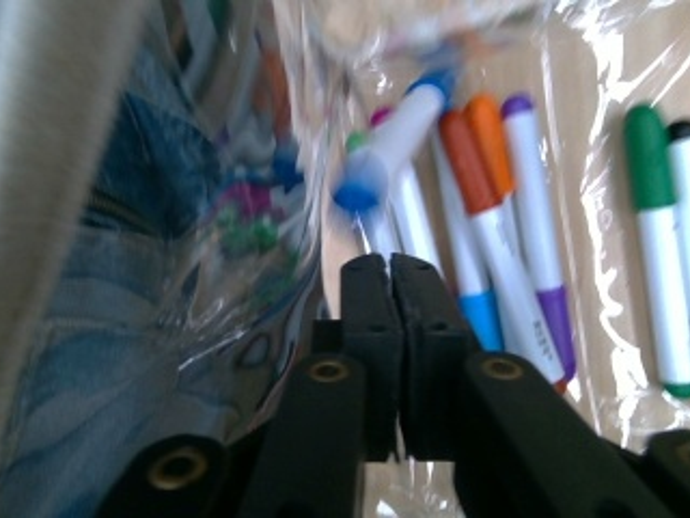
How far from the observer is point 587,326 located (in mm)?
226

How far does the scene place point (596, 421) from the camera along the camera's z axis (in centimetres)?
23.0

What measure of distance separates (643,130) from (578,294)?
78mm

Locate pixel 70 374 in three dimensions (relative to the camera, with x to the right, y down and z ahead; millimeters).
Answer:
(-115, 48, 195)

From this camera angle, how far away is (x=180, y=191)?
9.85 inches

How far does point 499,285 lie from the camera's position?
21.7 centimetres

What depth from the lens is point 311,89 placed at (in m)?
0.23

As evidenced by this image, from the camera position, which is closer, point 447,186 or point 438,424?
point 438,424

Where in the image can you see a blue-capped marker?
(389,147)

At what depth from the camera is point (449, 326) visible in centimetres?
8.6

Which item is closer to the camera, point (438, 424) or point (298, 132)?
point (438, 424)

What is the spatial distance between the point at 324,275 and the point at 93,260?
0.346 ft

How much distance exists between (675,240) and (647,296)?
2.9 centimetres

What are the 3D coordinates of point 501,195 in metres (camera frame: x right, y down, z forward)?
(0.071, -0.029, 0.213)

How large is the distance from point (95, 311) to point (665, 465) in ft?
0.66

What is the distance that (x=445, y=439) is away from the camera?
3.37 inches

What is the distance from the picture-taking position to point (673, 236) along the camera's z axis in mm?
210
